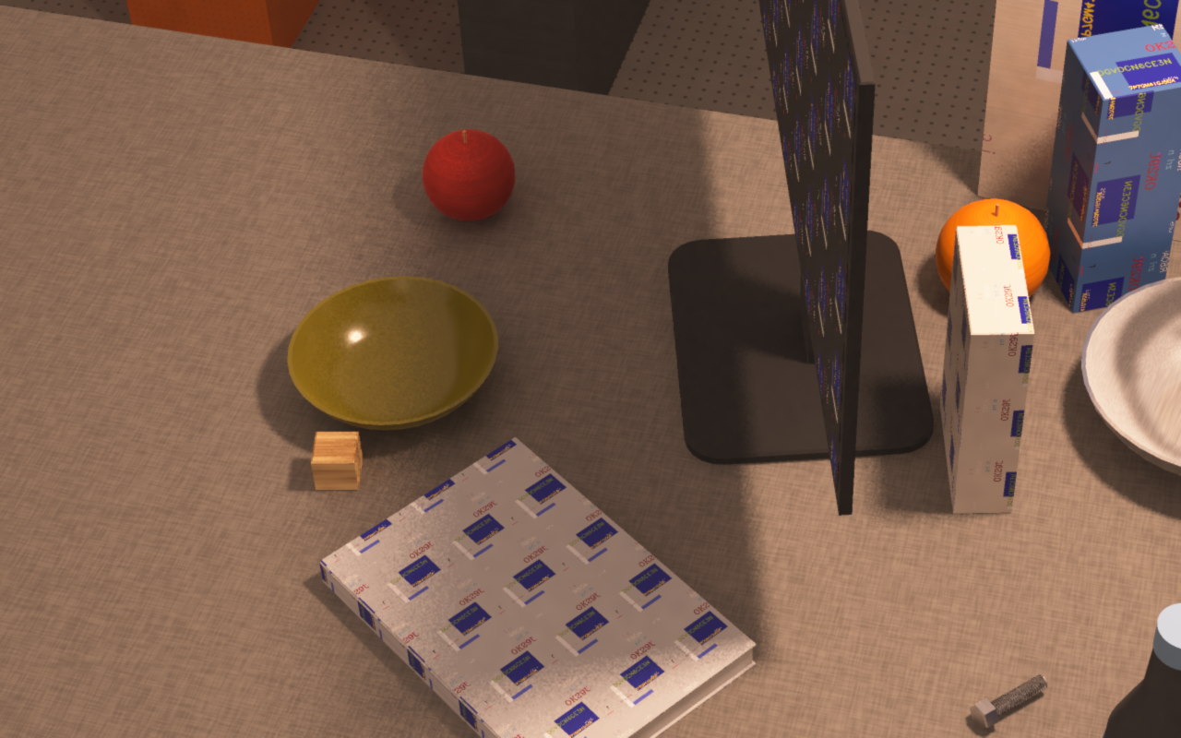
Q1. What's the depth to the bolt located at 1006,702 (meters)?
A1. 1.42 meters

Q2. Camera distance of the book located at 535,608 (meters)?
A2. 1.48 meters

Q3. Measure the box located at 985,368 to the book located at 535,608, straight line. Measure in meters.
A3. 0.32 meters

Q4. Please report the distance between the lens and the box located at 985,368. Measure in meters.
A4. 1.45 meters

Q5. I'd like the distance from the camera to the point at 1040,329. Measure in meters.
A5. 1.67 meters

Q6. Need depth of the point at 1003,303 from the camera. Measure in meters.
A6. 1.45 meters

